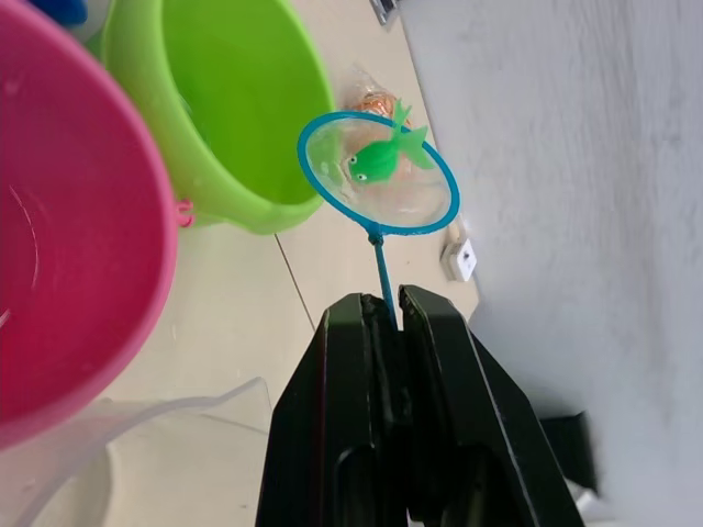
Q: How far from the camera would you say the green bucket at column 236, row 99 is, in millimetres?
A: 243mm
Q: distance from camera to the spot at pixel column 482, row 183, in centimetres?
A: 61.1cm
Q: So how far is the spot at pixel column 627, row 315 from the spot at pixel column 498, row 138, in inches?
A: 12.6in
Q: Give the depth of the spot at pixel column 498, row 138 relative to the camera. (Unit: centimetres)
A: 56.4cm
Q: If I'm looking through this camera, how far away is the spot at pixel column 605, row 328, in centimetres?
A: 64.1cm
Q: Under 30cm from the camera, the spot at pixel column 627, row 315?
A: no
